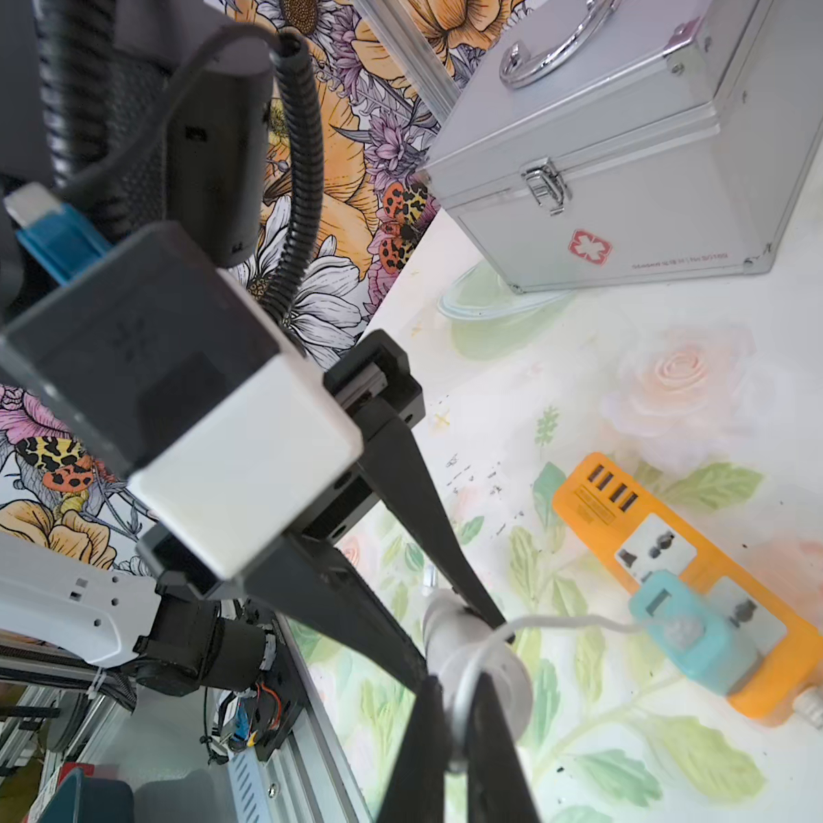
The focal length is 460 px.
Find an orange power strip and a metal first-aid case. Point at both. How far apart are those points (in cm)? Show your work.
Orange power strip: at (638, 535), depth ≈ 27.1 cm
Metal first-aid case: at (624, 147), depth ≈ 30.6 cm
Gap in the image plane ≈ 23.3 cm
Depth gap = 30.6 − 27.1 = 3.5 cm
Total distance = √(gap in the image plane² + depth gap²) = √(23.3² + 3.5²) = 23.6 cm
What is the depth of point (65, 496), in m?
0.620
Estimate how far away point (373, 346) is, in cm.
17.1
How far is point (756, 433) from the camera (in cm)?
28.6
